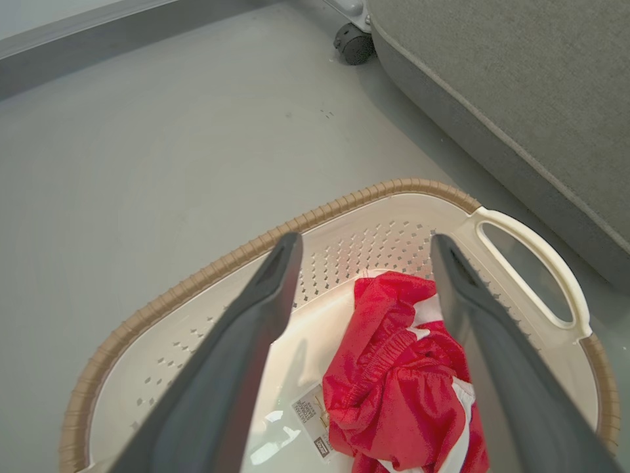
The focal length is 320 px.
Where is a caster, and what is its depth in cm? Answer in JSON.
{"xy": [354, 46], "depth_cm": 50.4}
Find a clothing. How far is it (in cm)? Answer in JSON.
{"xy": [390, 368], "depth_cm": 25.4}
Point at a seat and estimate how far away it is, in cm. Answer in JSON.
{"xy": [592, 119], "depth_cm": 26.8}
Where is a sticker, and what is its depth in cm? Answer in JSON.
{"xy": [313, 420], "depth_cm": 29.2}
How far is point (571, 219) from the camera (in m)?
0.322
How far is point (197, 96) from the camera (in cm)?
48.1
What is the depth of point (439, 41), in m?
0.344
